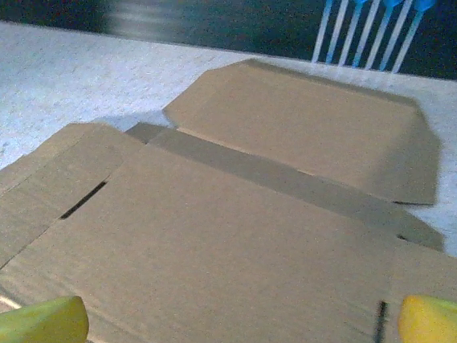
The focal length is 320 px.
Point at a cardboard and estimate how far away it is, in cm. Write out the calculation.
Location: (367, 140)
Edge pixels: (195, 81), (438, 162)
Apparent span = √((438 - 195)² + (162 - 81)²) = 256 px
Actual span ≈ 26.5 cm
Distance from the camera = focal length · actual span / apparent span = 320 · 26.5 / 256 = 33.1 cm
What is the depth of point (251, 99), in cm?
34.4
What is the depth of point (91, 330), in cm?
15.3
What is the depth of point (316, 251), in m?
0.200
